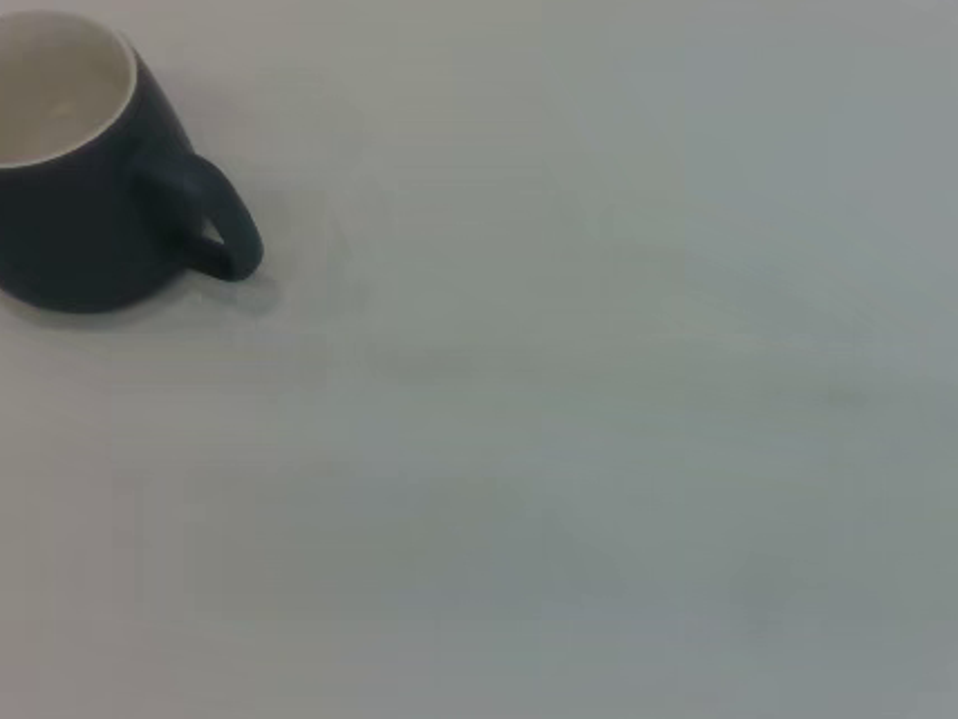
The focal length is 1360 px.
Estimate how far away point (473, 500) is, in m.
0.521
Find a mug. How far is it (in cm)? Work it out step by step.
Location: (95, 204)
Edges: (115, 32), (115, 307)
Apparent size = 307 - 32 = 275 px
True size ≈ 11.0 cm
Depth = focal length × true size / apparent size = 1360 × 11.0 / 275 = 54.4 cm
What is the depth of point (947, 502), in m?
0.524
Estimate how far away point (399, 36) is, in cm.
63.5
